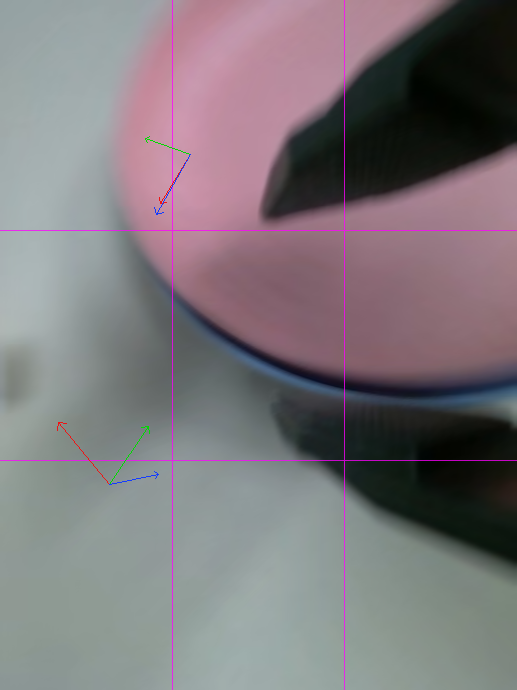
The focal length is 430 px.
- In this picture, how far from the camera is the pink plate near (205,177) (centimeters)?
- Around 16.6 cm
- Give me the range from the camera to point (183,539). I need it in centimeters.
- Around 13.7 cm
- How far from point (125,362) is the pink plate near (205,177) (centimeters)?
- Around 7.8 cm
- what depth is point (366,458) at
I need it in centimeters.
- Around 6.6 cm
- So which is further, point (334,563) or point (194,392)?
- Point (194,392)
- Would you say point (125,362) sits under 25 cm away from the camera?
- Yes
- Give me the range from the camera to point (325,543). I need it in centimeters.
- Around 12.7 cm
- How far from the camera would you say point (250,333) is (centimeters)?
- Around 13.1 cm
